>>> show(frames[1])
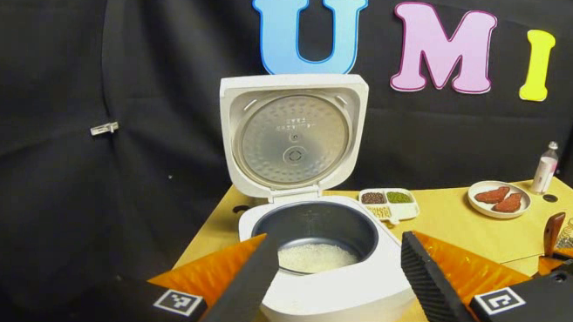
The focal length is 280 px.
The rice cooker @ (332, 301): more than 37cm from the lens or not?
No
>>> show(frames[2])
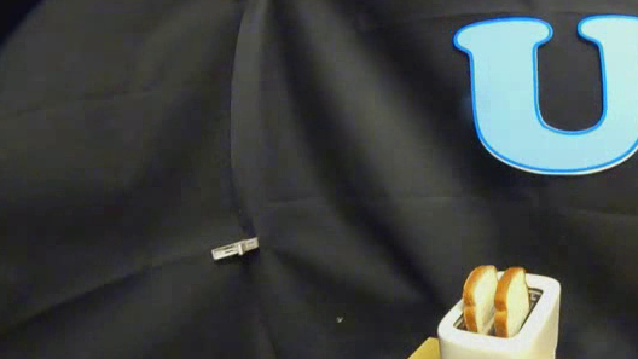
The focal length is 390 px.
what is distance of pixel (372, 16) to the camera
69.4cm
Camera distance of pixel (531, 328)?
39.0cm
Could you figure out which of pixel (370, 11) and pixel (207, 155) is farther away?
Pixel (207, 155)
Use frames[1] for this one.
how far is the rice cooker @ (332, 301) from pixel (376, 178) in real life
67.7cm
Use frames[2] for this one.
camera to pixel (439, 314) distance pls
66.9cm
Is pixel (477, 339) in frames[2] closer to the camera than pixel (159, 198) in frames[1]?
Yes
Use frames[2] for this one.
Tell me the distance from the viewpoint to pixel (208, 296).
80.4cm
